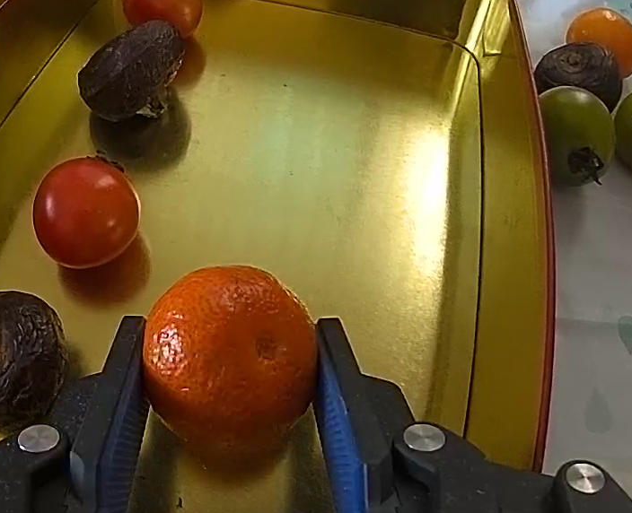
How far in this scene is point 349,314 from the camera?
160 millimetres

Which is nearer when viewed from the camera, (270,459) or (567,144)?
(270,459)

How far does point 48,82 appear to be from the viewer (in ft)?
0.626

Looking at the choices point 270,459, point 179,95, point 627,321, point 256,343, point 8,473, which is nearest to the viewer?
point 8,473

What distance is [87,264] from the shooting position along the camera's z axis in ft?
0.473

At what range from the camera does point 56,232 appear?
0.137 meters

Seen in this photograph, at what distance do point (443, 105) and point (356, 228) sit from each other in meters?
0.071

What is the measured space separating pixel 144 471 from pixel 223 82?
0.142m

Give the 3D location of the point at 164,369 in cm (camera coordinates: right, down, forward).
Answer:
(-2.8, 2.2, 10.0)

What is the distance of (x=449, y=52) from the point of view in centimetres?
22.7

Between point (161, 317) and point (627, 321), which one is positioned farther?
point (627, 321)

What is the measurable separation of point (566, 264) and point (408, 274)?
0.059 meters

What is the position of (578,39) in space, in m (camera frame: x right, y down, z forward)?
(0.126, -0.095, 0.224)

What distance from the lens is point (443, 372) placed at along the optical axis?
154 millimetres

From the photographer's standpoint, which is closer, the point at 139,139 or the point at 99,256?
the point at 99,256

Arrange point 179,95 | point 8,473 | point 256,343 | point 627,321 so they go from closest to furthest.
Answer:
point 8,473 < point 256,343 < point 627,321 < point 179,95

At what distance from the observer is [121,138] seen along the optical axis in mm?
182

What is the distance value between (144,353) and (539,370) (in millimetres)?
79

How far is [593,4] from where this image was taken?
276 millimetres

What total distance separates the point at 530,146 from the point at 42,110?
168 mm

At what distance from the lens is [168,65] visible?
0.556 feet

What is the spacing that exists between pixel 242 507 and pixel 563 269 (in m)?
0.126

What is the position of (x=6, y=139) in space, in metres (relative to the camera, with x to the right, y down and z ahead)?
(-0.111, -0.041, 0.175)
